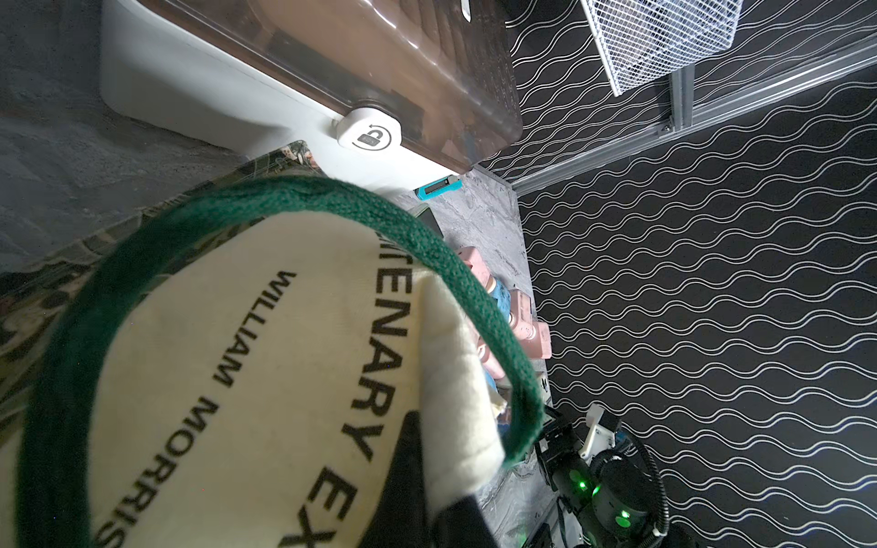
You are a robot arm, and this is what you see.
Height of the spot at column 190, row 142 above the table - 0.0cm
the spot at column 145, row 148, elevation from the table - 0.0cm
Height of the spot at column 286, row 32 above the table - 16.3cm
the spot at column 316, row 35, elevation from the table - 17.2cm
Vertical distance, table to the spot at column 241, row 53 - 13.6cm
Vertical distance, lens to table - 30.4cm
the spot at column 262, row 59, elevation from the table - 13.8cm
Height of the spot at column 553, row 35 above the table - 24.8cm
